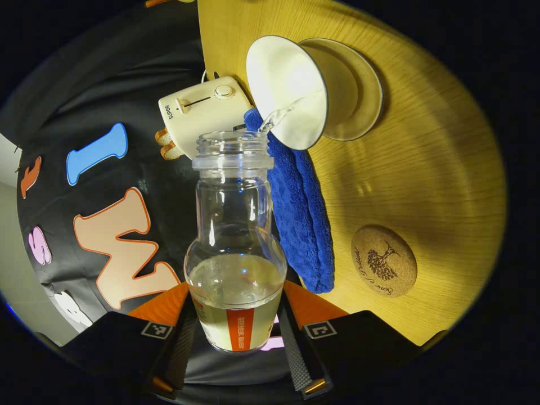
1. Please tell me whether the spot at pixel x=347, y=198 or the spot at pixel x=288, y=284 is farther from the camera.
the spot at pixel x=347, y=198
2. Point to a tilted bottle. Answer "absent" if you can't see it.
x=235, y=235
